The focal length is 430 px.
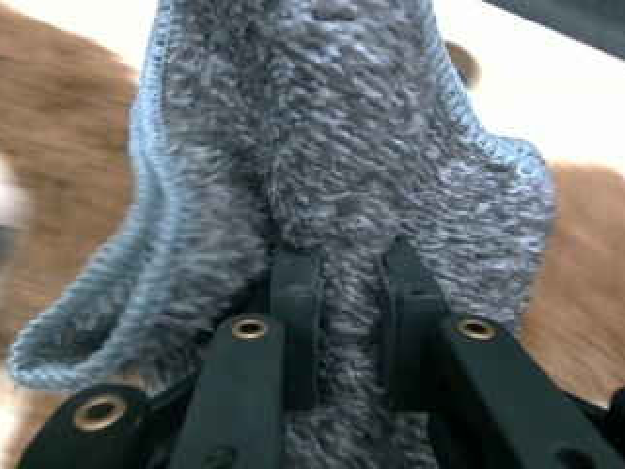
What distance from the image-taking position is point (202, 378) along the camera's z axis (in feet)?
0.196

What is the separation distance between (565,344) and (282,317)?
21.3 cm

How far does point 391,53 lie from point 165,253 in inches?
2.44

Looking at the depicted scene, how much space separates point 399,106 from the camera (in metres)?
0.089

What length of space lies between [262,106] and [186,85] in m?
0.018

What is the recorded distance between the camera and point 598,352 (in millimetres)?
233

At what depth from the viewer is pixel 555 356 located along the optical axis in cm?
22.7

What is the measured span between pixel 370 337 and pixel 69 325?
2.58 inches

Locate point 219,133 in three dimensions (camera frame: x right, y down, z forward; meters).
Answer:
(-0.020, -0.022, 0.093)

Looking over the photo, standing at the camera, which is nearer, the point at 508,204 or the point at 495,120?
the point at 508,204

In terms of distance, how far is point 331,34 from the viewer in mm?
82

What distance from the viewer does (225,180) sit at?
93 millimetres

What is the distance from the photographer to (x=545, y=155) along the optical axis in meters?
0.285

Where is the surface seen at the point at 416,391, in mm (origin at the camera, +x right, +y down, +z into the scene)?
(20, 30, 82)

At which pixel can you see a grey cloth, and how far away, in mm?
(329, 126), 85 mm

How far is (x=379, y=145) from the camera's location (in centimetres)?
8.8

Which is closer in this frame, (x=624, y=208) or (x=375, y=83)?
(x=375, y=83)
